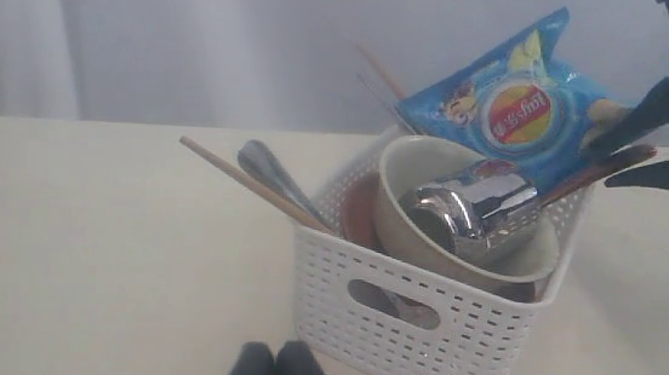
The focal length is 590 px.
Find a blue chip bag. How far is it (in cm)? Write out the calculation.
Position in the image: (519, 107)
Edges: (480, 58), (557, 182)
Size in pixels = √((557 - 480)² + (182 - 58)²) = 146 px
Real size ≈ 10.9 cm
Depth = focal length · real size / size in pixels = 590 · 10.9 / 146 = 44.0 cm
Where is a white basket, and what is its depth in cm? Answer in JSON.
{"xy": [455, 364], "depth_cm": 34.0}
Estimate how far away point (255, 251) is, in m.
0.50
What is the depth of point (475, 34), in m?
0.84
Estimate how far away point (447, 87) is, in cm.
45.0
